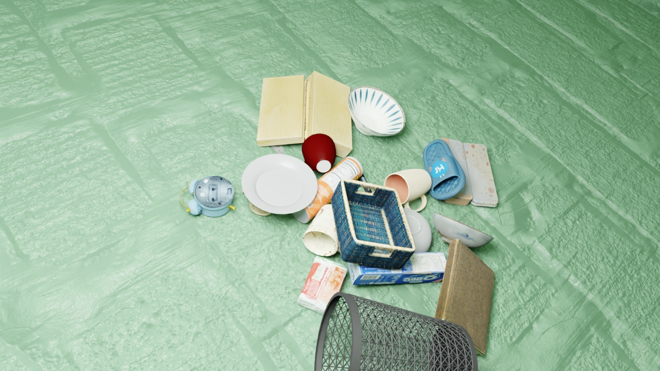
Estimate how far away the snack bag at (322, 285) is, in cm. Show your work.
Edge pixels: (333, 261), (313, 310)
Actual size: about 11.4 cm
Size in the image = sqrt((333 - 313)^2 + (310 - 261)^2) = 53 px
Focal length: about 470 px
Distance = focal length * actual size / size in the image = 470 * 11.4 / 53 = 101.1 cm
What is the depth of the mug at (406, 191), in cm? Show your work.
Edge pixels: (383, 184), (431, 184)
Actual size: about 12.2 cm
Size in the image = 431 - 383 = 48 px
Distance = focal length * actual size / size in the image = 470 * 12.2 / 48 = 119.5 cm
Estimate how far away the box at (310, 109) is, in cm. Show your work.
Edge pixels: (258, 117), (351, 117)
Actual size: about 25.5 cm
Size in the image = 351 - 258 = 93 px
Distance = focal length * actual size / size in the image = 470 * 25.5 / 93 = 128.9 cm
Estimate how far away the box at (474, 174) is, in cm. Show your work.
Edge pixels: (459, 140), (459, 205)
Actual size: about 17.8 cm
Size in the image = 205 - 140 = 65 px
Distance = focal length * actual size / size in the image = 470 * 17.8 / 65 = 128.7 cm
